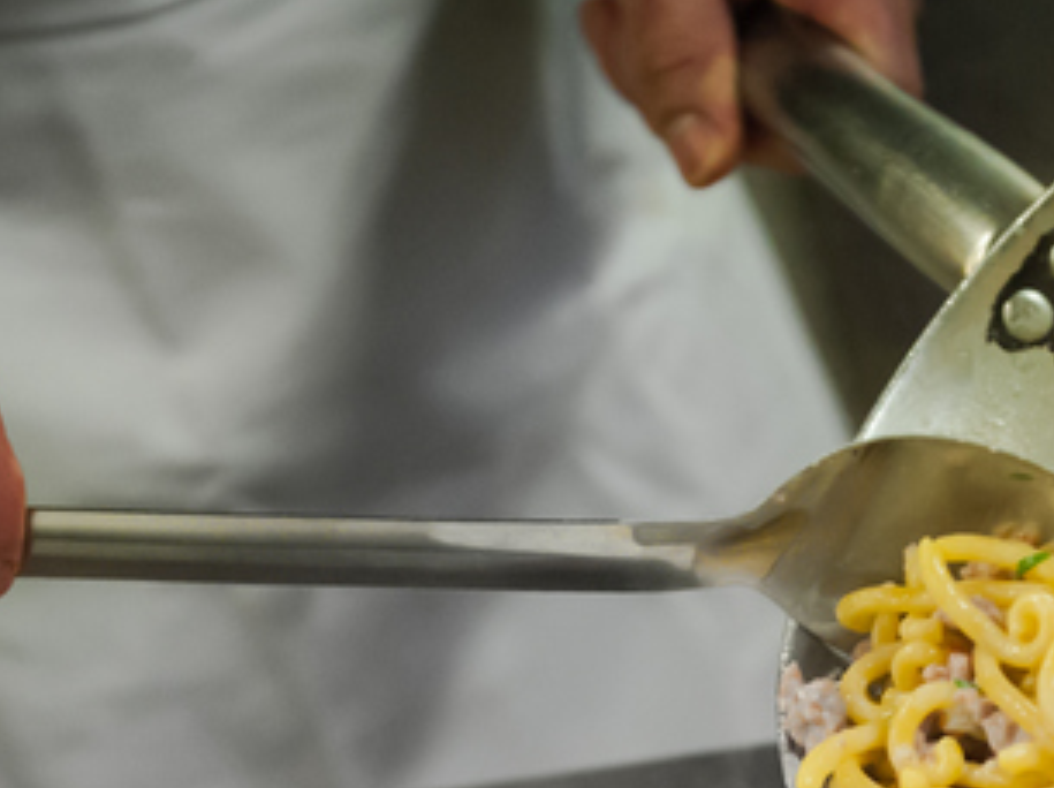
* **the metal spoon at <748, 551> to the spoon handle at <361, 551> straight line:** 9.4 cm
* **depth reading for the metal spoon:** 64.0 cm
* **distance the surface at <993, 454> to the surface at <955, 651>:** 4.8 cm
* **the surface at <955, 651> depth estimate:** 64.8 cm
